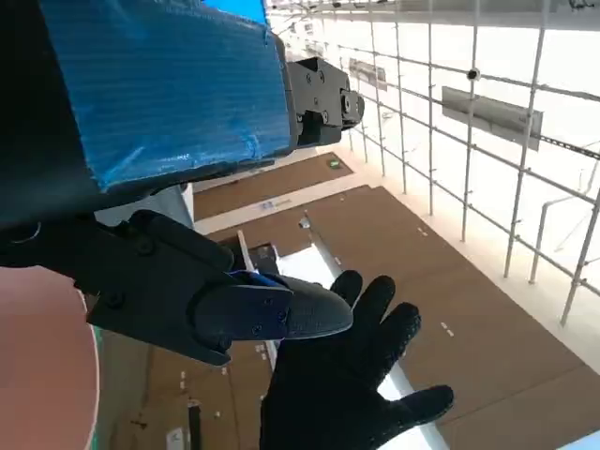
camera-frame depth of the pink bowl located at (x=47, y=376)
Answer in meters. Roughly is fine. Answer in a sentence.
The camera is separated from the pink bowl located at (x=47, y=376) by 0.29 m.

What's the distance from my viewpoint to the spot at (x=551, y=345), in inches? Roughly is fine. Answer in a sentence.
In camera coordinates, the spot at (x=551, y=345) has a depth of 96 in.

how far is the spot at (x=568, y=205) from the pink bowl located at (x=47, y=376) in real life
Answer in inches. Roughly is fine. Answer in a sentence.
In the real scene, the pink bowl located at (x=47, y=376) and the spot at (x=568, y=205) are separated by 137 in, point to point.

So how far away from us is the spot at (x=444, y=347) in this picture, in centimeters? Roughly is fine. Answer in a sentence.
The spot at (x=444, y=347) has a depth from the camera of 253 cm.

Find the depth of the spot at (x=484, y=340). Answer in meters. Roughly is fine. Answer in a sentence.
Measured from the camera, the spot at (x=484, y=340) is 2.53 m away.

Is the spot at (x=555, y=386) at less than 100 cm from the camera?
no

